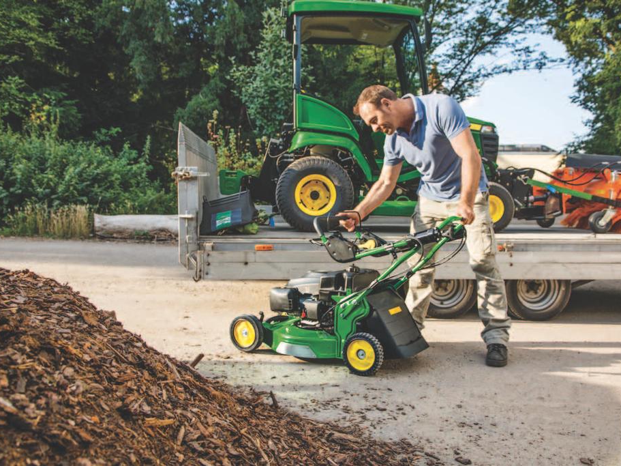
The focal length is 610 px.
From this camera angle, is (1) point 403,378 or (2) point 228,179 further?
(2) point 228,179

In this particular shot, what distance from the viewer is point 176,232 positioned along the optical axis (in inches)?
431

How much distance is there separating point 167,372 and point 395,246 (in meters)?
1.88

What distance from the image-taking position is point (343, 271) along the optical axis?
172 inches

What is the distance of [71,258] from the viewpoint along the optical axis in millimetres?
8902

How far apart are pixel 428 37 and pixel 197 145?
8.55 ft

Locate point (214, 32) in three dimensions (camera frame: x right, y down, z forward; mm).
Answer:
(-2719, -5674, 17266)

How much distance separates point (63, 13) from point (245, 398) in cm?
1846

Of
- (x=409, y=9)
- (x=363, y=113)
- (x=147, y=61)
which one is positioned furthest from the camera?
(x=147, y=61)

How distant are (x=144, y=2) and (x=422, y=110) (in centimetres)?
1471

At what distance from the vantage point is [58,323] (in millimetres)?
2694

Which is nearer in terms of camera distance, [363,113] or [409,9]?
[363,113]

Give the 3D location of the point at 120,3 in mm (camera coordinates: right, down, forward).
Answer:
(-5416, -6549, 17482)

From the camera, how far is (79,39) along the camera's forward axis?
18413mm

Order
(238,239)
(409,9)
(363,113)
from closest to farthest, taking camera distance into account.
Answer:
(363,113)
(238,239)
(409,9)

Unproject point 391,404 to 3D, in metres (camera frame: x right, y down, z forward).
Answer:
(0.48, 1.01, 3.58)

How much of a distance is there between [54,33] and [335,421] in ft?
58.6

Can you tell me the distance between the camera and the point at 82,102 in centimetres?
1877

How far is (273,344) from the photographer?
4.51 meters

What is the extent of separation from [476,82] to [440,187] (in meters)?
16.3

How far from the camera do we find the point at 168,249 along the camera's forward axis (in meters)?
10.2

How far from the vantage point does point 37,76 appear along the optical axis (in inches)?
708

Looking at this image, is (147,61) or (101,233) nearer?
(101,233)
